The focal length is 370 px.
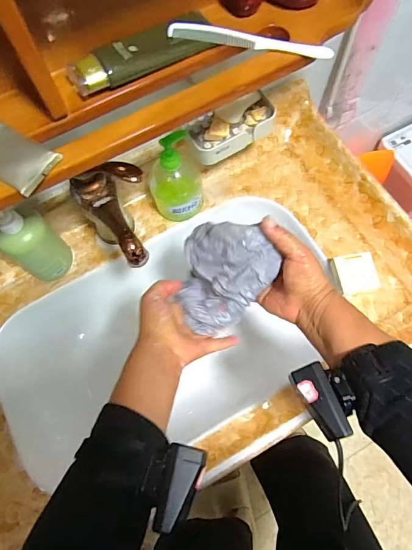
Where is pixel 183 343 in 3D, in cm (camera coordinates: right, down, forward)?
(-2.5, 7.6, 41.4)

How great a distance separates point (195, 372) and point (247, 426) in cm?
17.9

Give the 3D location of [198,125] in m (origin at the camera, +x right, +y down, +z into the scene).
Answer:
(-0.012, -0.232, 0.582)

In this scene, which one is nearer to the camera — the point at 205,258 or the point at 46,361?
the point at 205,258

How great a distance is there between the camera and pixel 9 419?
0.568 meters

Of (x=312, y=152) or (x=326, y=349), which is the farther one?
(x=312, y=152)

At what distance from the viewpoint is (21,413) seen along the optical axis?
22.72 inches

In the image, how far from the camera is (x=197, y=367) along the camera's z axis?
0.691 metres

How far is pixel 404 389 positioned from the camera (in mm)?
310

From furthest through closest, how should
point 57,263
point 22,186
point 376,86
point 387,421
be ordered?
point 376,86, point 57,263, point 22,186, point 387,421

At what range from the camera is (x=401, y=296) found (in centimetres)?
59.8

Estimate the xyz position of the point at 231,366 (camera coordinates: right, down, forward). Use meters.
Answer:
(0.049, 0.172, 0.708)

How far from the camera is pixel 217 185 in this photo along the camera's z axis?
68.6 cm

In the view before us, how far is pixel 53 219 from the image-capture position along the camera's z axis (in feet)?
2.018

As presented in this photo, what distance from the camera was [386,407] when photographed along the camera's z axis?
31.5 cm

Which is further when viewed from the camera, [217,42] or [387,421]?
[217,42]

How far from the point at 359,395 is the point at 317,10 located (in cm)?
43.1

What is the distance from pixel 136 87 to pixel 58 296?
370 millimetres

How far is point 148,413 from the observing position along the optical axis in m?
0.370

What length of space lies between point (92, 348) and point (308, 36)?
1.854ft

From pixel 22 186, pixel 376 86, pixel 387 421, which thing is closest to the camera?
pixel 387 421

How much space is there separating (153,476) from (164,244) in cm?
41.3

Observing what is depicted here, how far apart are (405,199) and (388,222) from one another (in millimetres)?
585
